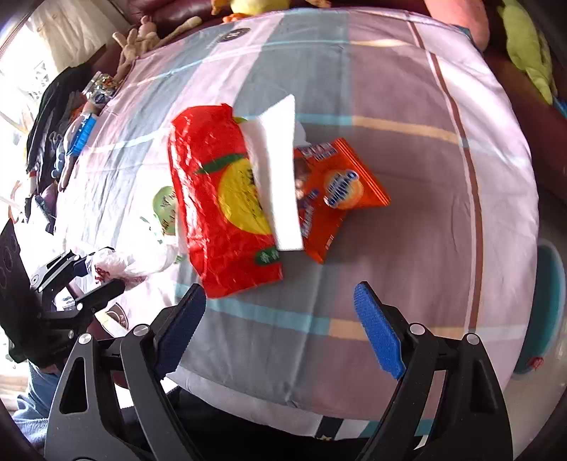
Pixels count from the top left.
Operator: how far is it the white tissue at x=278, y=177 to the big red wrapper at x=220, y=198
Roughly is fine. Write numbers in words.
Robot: Five centimetres.
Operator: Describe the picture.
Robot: Black robot grippers are over a striped cloth with red and orange wrappers and white paper on it, with plush toys at the far edge.
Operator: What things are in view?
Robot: Wrappers, white paper, plush toys, a striped cloth and grippers
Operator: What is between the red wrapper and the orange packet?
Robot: A white piece of paper
